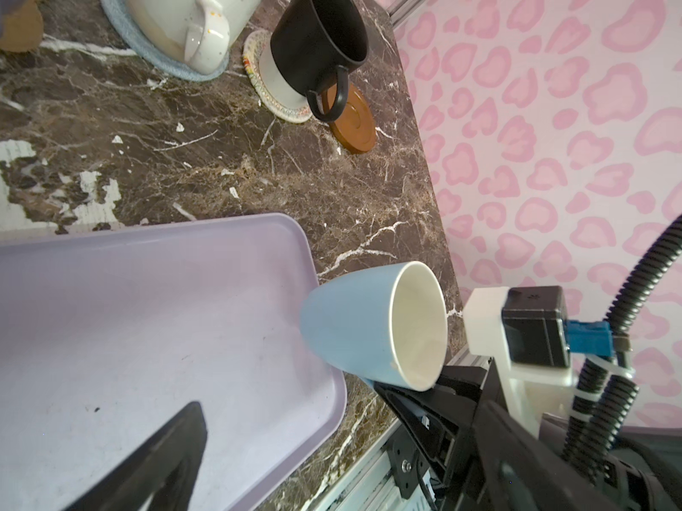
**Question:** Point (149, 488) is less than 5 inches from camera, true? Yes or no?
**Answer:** Yes.

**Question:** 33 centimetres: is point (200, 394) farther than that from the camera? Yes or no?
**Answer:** No.

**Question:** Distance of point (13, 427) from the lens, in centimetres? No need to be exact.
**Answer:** 16 centimetres.

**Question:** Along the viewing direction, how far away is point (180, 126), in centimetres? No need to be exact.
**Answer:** 26 centimetres.

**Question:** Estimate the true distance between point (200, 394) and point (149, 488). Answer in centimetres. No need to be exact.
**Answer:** 18 centimetres.

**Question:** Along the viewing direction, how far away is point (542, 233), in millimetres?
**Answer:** 581 millimetres.

